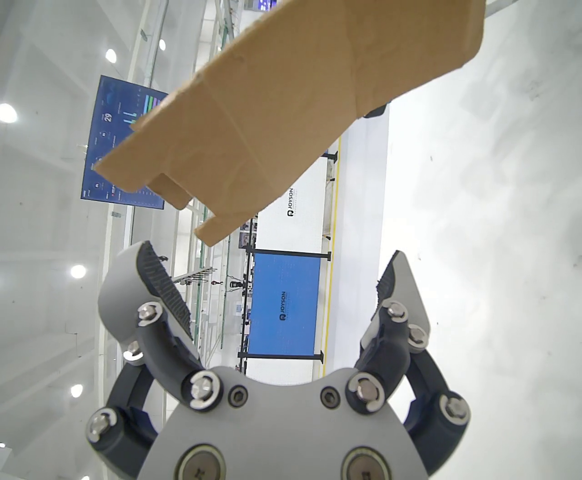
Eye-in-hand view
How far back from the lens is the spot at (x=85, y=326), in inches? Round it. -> approximately 174 in
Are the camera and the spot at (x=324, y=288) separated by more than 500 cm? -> no
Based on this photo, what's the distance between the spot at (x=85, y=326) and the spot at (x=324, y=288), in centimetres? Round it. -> approximately 515 cm
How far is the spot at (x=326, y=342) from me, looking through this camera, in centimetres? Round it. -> approximately 278 cm
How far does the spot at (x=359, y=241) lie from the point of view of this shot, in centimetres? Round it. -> approximately 211 cm
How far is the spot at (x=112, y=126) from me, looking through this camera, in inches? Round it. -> approximately 104 in
